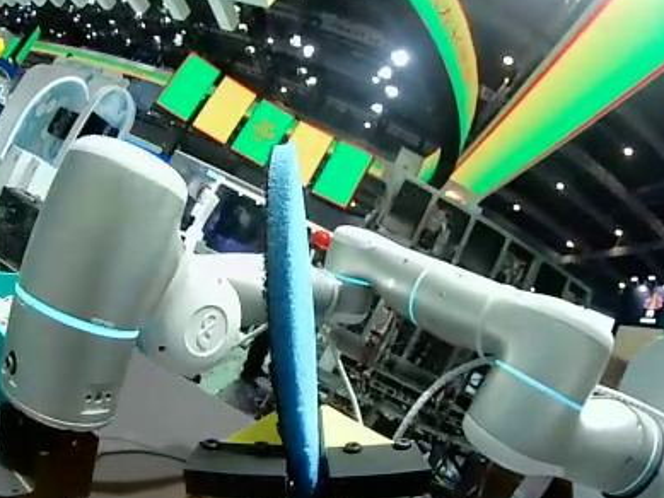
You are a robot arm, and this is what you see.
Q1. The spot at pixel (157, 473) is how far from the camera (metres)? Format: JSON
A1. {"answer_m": 0.51}

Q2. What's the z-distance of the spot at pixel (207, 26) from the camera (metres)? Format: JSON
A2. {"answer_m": 6.04}

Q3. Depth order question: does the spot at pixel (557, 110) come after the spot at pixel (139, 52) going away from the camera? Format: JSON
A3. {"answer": false}

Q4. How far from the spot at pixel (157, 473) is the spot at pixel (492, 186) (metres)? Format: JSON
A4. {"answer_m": 6.67}

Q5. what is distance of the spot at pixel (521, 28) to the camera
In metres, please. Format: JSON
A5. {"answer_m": 3.66}

